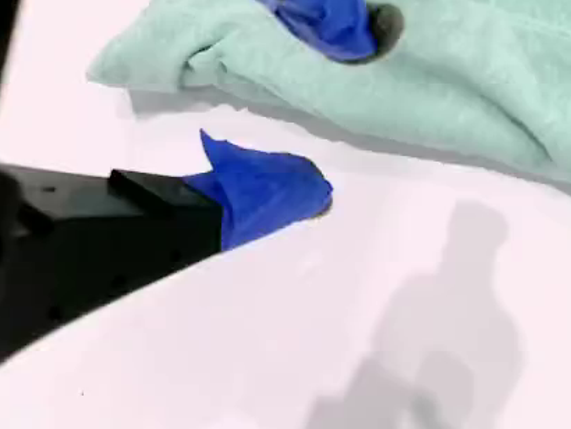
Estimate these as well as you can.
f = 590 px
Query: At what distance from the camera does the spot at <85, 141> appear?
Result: Approximately 28.9 cm.
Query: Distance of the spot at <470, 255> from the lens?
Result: Its depth is about 16.1 cm.
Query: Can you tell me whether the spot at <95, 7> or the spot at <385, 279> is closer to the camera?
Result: The spot at <385, 279>, I think.
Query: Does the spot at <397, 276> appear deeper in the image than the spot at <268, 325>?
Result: no
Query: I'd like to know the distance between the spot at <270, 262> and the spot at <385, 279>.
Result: roughly 4.9 cm
